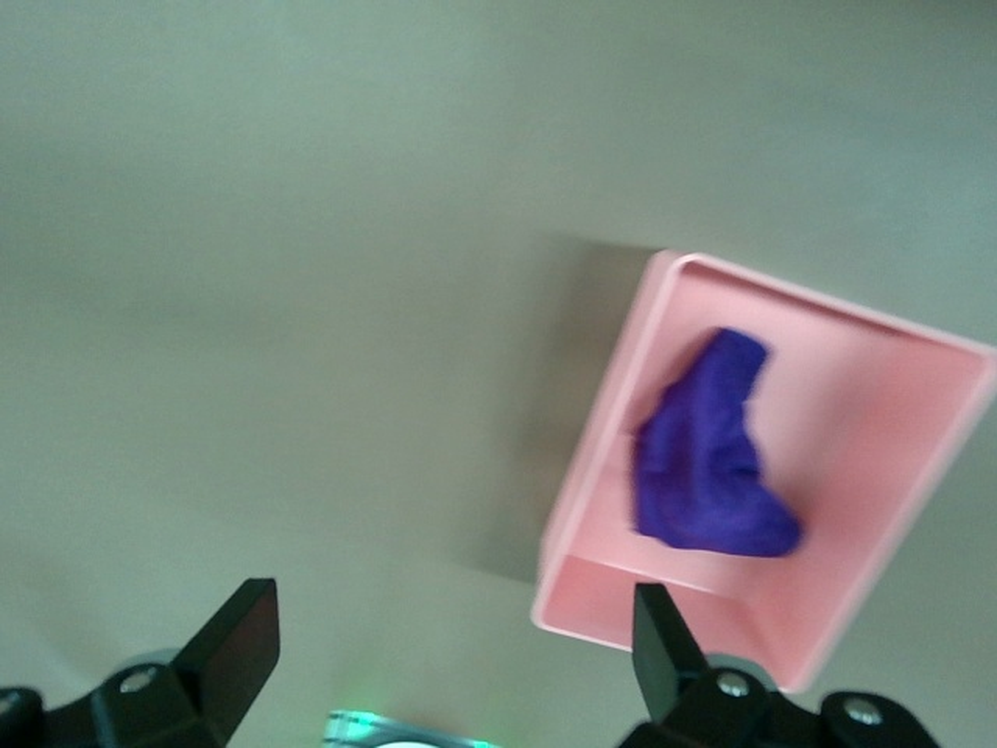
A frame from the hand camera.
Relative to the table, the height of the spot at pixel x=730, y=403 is 1.6 cm.
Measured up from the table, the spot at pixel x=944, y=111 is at 0.0 cm.
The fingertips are 36.3 cm off the table.
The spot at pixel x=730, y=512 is 3.6 cm above the table.
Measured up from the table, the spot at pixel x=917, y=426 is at 6.4 cm.
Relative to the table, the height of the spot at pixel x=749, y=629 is 3.4 cm.
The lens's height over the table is 49.6 cm.
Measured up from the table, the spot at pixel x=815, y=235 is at 0.0 cm.
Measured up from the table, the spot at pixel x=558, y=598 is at 6.1 cm.
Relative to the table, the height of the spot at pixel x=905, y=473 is 7.6 cm.
